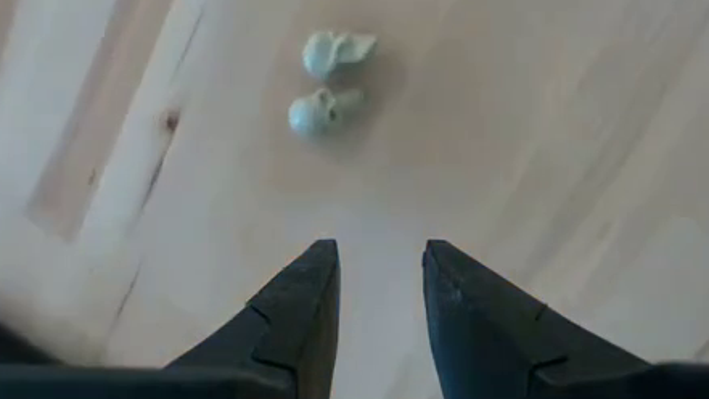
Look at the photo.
How far does the camera sit from the point at (x=688, y=258)? -> 16.5 centimetres
Measure how far the point at (x=274, y=201) and the point at (x=688, y=258) are from each other. -> 13.6 centimetres
Okay, the point at (x=616, y=124) versus the point at (x=192, y=192): which one's closer to the camera? -> the point at (x=616, y=124)
Of the point at (x=336, y=377) and the point at (x=225, y=337), which lies nearer to the camera? -> the point at (x=225, y=337)
Is the camera more than 10 centimetres away from the point at (x=274, y=201)? -> yep
Tell me the distance from the viewpoint to the point at (x=111, y=18). -> 18.1 centimetres
So how far is the point at (x=616, y=124) from the point at (x=192, y=192)? -> 14.5 centimetres
